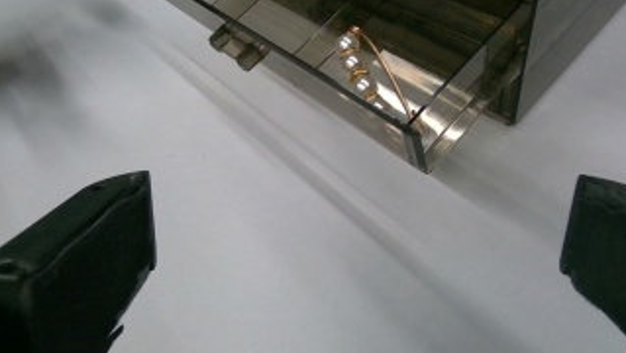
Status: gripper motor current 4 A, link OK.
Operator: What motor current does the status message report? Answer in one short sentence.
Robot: The gripper motor current is 4 A.
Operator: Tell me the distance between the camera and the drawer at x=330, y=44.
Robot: 26.3 centimeters
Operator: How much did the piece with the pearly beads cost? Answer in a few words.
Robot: Can't tell from the photo.
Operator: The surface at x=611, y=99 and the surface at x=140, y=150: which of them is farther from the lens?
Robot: the surface at x=140, y=150
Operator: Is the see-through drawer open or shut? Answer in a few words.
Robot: It's open.
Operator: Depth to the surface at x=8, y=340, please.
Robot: 5.6 centimeters
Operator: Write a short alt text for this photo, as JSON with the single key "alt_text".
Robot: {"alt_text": "A gold-coloured accessory with pearl-like beads in a translucent container on a white surface, seen between two dark gripper fingers"}
